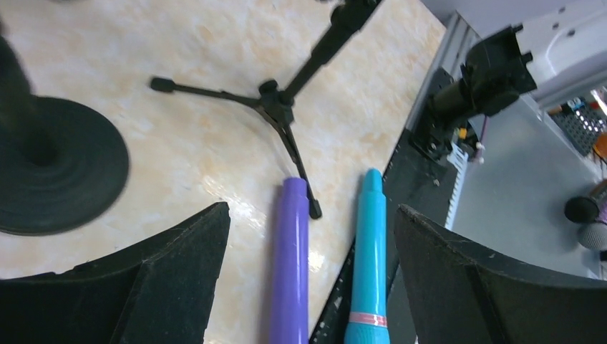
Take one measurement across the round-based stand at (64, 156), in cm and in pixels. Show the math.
Physical size ≈ 10.8 cm
Edges: (64, 99), (64, 231)
Apparent size = 231 − 99 = 132 px
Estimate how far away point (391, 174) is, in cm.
41.6
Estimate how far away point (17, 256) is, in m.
0.22
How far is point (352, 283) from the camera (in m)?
0.34
